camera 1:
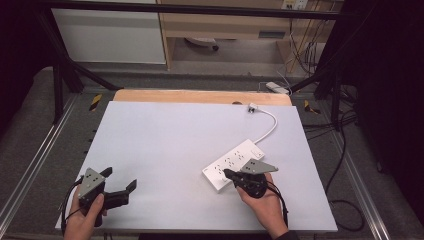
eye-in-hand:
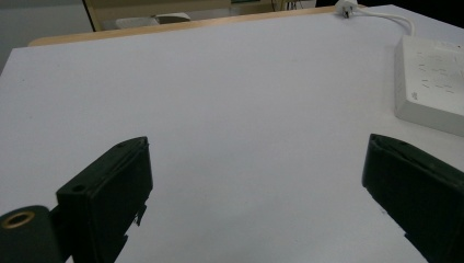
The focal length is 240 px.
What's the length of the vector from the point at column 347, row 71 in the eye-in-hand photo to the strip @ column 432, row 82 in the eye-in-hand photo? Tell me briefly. Roughly 9.6 centimeters in a straight line.
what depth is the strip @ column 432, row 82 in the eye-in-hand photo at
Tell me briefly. I'd estimate 27.3 centimeters.
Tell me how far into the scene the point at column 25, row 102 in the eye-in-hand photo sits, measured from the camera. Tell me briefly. Estimated at 25.3 centimeters.
